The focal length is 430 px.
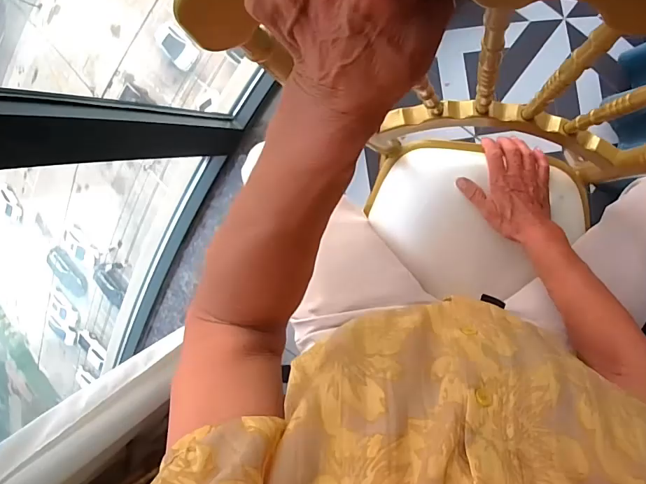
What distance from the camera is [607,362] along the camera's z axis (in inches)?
14.74

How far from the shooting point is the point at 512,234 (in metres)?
0.519

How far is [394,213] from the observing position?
624mm

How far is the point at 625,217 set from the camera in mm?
524

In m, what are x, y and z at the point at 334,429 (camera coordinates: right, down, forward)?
(0.000, 0.118, 0.254)

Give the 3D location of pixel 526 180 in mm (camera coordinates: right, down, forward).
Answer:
(274, -82, 530)

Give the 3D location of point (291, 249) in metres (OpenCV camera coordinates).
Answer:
(-0.020, 0.005, 0.267)

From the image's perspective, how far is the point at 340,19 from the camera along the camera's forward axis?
0.512 feet

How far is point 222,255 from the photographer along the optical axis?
285mm

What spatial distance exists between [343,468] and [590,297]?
0.349 m

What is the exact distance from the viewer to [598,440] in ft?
0.685

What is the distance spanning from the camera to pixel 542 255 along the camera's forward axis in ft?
1.563

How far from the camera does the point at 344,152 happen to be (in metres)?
0.227
